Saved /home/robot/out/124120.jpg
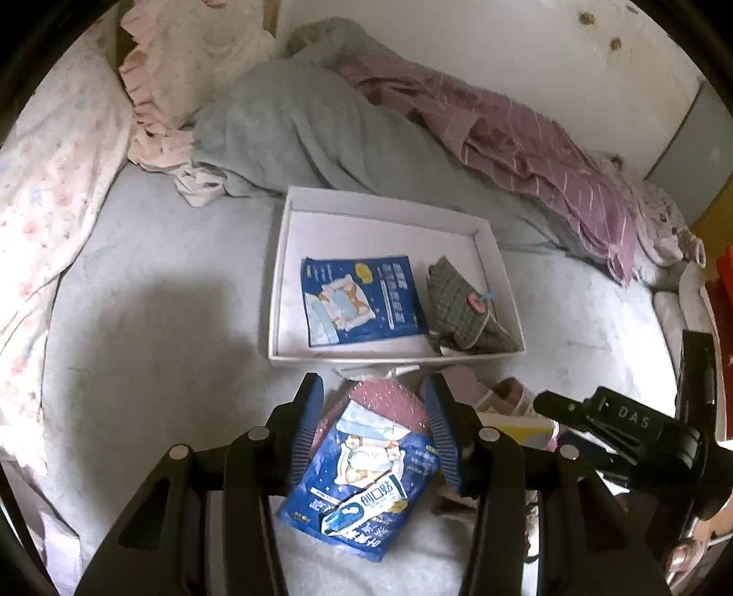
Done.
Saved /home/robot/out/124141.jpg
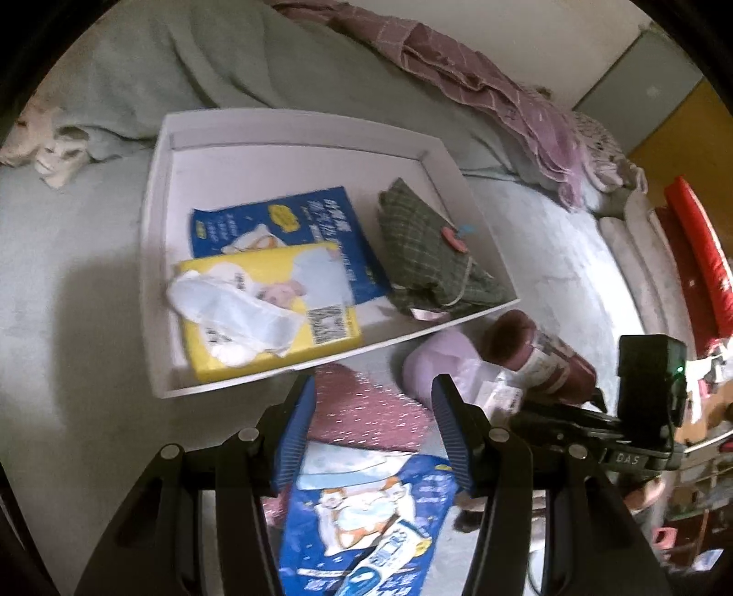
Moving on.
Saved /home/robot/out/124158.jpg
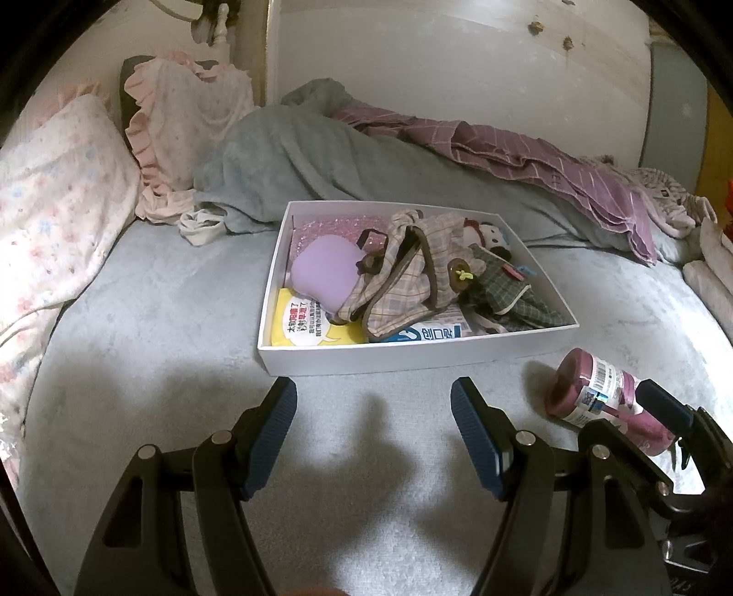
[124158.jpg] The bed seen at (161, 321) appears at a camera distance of 22.2 centimeters.
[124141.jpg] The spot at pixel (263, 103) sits 18.9 centimeters from the camera.
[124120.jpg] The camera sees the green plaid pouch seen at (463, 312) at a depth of 27.2 centimeters.
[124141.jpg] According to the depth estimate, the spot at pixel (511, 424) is 17.3 centimeters from the camera.
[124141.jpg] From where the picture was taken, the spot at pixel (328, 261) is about 16.8 centimeters away.
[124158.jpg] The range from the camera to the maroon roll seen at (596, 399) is 14.2 centimeters.
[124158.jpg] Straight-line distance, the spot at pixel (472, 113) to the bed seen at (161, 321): 123.0 centimeters.
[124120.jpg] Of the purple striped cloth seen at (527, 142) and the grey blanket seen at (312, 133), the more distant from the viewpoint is the purple striped cloth.
